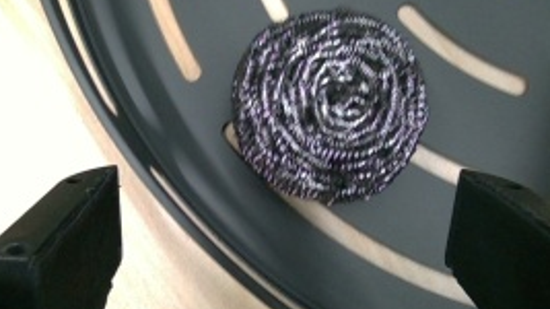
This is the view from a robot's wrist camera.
For the dark slotted tray at pixel column 524, row 44 to get to the steel scrubber, it must be dragged across the image to the left.
The way the steel scrubber must go, vertically in the frame, to land at the dark slotted tray at pixel column 524, row 44 is up.
